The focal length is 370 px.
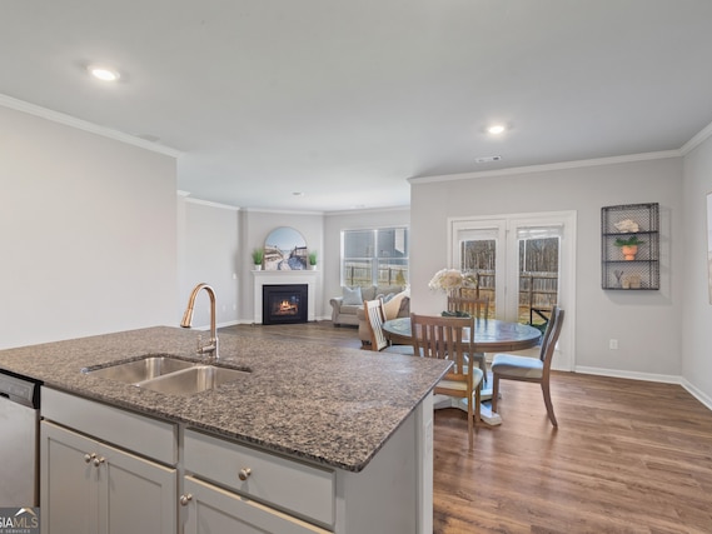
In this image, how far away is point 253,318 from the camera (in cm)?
818

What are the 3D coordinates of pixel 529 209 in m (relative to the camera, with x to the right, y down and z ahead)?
(2.19, -0.72, 4.63)

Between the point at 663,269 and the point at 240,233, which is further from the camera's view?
the point at 240,233

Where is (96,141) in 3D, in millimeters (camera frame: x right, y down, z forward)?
(-2340, -1132, 3384)

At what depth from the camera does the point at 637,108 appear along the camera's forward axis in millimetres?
2900

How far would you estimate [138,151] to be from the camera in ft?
12.3

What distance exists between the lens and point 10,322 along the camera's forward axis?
111 inches

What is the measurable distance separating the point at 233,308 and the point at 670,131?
755 cm

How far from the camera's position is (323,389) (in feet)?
4.37

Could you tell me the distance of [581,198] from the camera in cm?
439

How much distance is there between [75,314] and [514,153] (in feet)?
15.0

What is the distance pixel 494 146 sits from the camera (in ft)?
12.6

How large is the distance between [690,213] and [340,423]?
450 cm

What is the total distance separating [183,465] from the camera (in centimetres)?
114

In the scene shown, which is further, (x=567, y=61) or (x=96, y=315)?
(x=96, y=315)

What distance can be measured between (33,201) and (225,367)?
2.54 meters

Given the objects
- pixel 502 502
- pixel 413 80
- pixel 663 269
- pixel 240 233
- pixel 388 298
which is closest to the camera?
pixel 502 502

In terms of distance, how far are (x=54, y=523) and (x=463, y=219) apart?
15.3 feet

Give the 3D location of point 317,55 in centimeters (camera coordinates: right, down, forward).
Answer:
(-23, -127, 222)

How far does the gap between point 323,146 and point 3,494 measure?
135 inches

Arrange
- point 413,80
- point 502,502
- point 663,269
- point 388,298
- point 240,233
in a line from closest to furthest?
point 502,502 → point 413,80 → point 663,269 → point 388,298 → point 240,233

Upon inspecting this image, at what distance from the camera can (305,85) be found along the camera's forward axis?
8.51ft

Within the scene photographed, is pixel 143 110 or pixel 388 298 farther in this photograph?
pixel 388 298
